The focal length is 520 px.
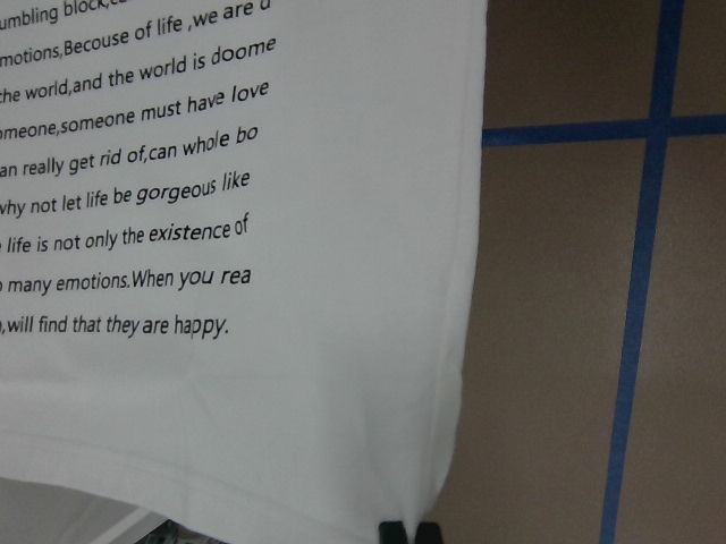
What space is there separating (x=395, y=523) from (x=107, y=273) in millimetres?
144

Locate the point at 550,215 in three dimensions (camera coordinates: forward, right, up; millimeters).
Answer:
(305, 108, 32)

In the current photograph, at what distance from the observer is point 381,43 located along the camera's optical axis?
191 mm

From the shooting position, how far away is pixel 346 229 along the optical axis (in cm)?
18.8

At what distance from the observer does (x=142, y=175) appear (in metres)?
0.20

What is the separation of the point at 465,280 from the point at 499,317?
17.4cm

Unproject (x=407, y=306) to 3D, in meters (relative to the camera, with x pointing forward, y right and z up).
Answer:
(0.176, 0.015, -0.012)

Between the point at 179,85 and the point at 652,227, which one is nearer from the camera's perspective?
the point at 179,85

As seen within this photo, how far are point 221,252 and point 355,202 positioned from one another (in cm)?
5.5

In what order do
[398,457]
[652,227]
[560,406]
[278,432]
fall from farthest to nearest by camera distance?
[560,406]
[652,227]
[278,432]
[398,457]

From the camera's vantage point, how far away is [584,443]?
14.13 inches

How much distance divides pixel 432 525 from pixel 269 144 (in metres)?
0.14

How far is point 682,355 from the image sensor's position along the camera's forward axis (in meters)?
0.32

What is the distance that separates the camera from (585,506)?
0.38m

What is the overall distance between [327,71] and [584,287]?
0.682ft

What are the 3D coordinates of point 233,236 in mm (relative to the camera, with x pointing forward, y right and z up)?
(199, -50, 13)

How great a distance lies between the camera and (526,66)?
274 millimetres

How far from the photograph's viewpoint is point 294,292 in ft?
0.63

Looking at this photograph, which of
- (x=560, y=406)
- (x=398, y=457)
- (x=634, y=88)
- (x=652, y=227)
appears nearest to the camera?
(x=398, y=457)

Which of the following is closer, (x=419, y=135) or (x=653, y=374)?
(x=419, y=135)

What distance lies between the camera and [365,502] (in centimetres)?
17.3

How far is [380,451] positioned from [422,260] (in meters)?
0.07

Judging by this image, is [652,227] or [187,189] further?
[652,227]
